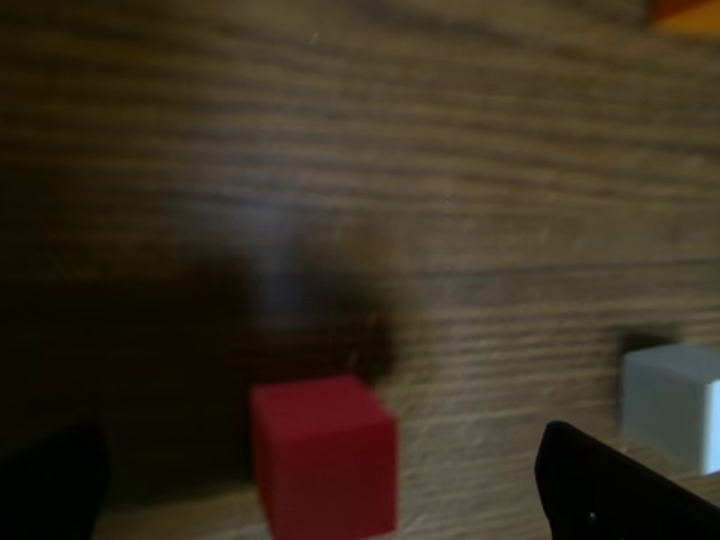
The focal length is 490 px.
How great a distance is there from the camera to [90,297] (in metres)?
0.098

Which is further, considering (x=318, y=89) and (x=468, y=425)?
(x=468, y=425)

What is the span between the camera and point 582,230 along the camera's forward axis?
0.474ft

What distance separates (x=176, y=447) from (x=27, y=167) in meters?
0.068

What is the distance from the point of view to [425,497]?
0.135 m

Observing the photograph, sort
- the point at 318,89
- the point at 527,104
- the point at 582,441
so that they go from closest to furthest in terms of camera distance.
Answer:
the point at 582,441, the point at 318,89, the point at 527,104

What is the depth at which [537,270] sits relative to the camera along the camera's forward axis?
0.140 m

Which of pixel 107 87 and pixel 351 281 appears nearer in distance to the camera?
pixel 107 87

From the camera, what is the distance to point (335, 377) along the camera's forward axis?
0.120 meters

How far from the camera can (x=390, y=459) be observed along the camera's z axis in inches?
3.82

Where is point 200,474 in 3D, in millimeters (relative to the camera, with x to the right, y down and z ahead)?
(-38, 48, 111)

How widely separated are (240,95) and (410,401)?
8.7cm

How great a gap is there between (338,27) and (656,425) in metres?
0.140

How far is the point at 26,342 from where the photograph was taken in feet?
0.310

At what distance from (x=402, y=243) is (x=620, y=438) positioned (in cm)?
9.9

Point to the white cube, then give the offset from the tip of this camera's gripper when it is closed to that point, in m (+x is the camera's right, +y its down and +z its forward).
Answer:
[702,405], offset (0.097, -0.001, 0.038)

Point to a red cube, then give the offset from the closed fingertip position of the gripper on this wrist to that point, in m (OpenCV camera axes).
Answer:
[323, 453], offset (0.001, -0.001, -0.004)

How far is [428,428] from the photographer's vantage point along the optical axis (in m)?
0.132

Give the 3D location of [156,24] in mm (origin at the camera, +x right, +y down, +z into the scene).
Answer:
(-43, -51, 98)
